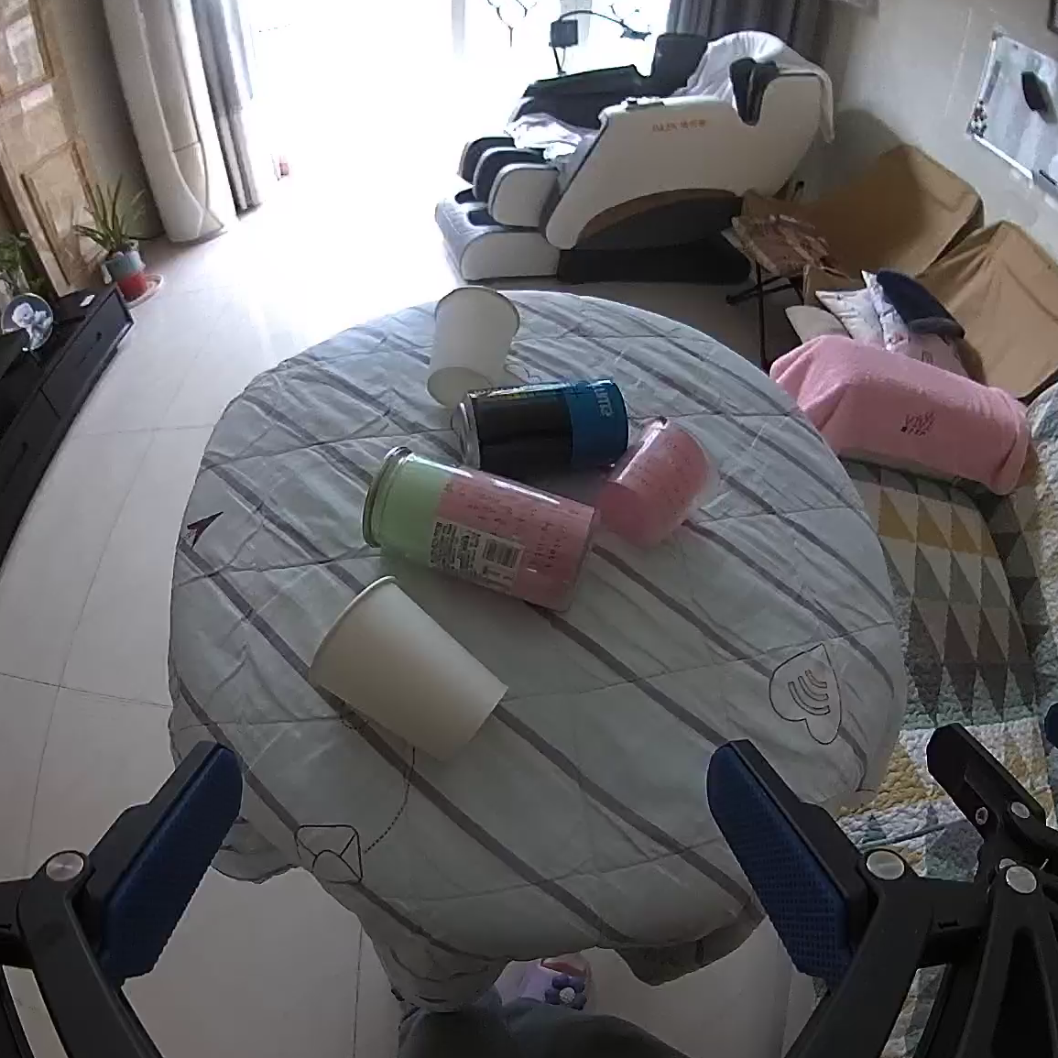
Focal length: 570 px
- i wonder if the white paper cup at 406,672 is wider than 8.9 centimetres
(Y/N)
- N
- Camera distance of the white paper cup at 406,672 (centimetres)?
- 28 centimetres
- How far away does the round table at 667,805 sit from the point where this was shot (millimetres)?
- 290 millimetres
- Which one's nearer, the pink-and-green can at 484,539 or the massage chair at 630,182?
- The pink-and-green can
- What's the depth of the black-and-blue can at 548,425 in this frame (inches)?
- 14 inches
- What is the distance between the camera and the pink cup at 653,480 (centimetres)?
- 34 centimetres
